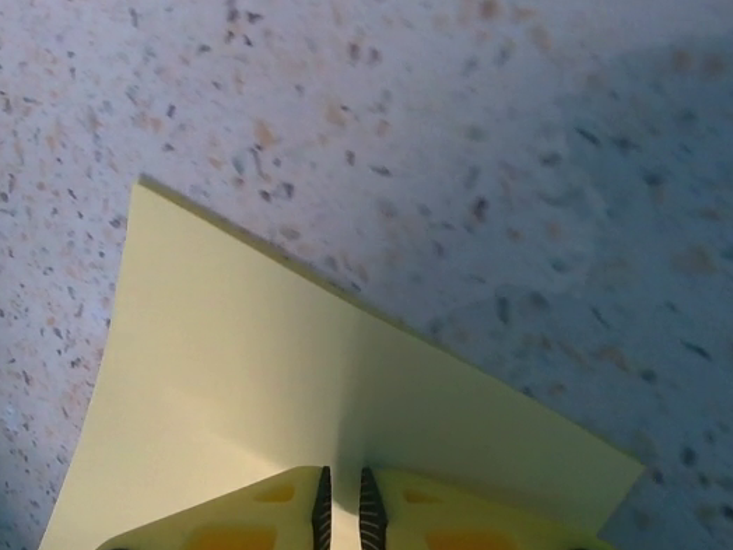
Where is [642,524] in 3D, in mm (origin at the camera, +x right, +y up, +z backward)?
(37, -34, -74)

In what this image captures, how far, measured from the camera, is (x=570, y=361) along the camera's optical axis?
2.90 inches

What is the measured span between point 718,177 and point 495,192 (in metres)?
0.025

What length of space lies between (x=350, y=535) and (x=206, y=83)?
0.269ft

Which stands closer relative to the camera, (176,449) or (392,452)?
(392,452)

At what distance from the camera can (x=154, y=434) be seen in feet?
0.374

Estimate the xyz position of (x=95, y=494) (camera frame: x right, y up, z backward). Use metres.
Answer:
(-0.066, -0.054, -0.129)

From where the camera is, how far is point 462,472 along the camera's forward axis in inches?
3.29

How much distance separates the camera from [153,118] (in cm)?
9.7

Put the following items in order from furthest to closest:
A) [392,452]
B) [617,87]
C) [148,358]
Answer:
1. [148,358]
2. [392,452]
3. [617,87]

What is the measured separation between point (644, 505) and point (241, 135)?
0.080 m

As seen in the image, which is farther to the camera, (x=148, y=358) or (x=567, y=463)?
(x=148, y=358)

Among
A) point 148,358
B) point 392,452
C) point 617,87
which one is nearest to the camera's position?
point 617,87

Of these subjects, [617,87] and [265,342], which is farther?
[265,342]

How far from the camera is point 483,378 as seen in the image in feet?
0.260

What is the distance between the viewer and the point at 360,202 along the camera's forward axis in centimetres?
8.2

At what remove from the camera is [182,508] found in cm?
11.5

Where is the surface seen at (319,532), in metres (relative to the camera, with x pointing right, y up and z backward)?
(-0.007, -0.036, -0.076)

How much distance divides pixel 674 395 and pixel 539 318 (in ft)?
0.061

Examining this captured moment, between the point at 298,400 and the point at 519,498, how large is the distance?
0.039 m

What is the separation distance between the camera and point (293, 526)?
0.067 m

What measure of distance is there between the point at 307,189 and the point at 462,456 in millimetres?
47

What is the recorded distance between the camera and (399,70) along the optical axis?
2.99 inches
